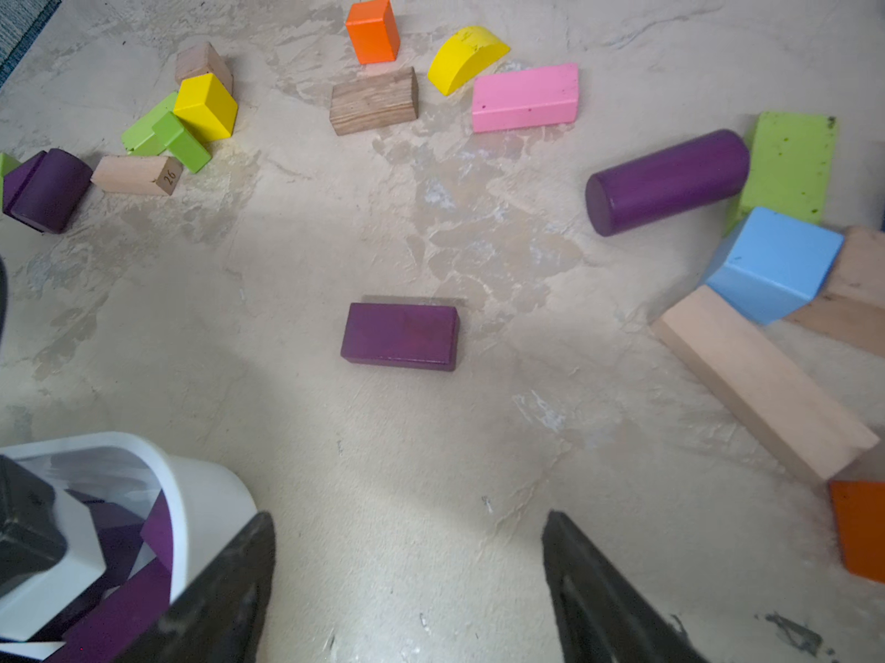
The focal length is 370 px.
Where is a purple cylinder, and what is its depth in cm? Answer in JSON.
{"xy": [665, 180], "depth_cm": 17.0}
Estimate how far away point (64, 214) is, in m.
0.310
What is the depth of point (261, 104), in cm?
30.3
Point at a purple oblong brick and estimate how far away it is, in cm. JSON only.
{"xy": [401, 336], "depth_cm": 19.2}
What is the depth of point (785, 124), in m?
0.176
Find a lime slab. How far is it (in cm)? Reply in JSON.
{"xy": [789, 167], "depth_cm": 16.9}
